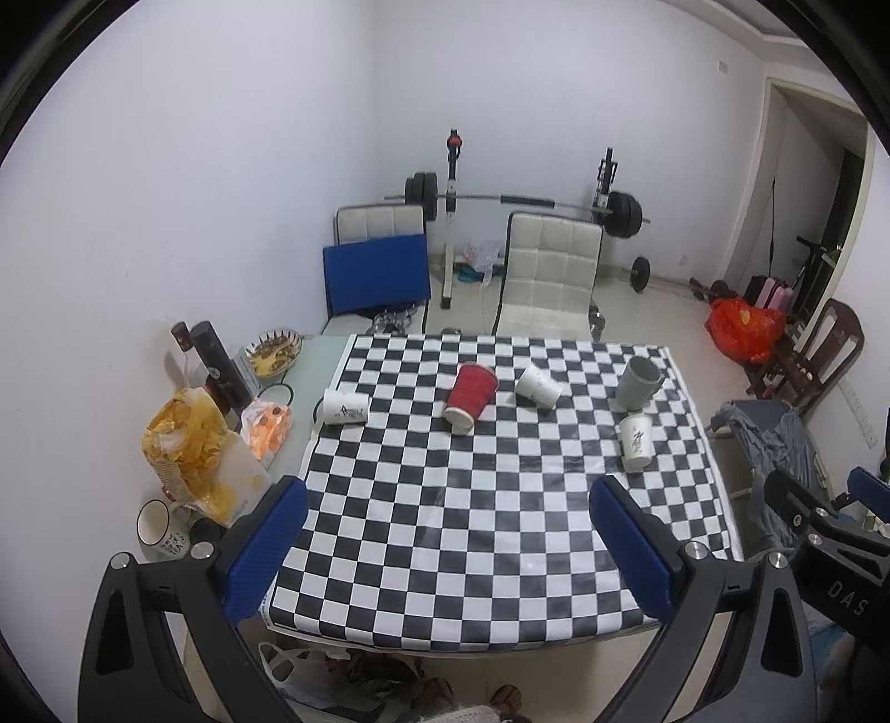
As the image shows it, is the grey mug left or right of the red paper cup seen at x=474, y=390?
right

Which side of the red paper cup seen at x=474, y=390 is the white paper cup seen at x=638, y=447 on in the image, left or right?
right

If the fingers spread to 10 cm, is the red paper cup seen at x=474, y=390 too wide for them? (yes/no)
No

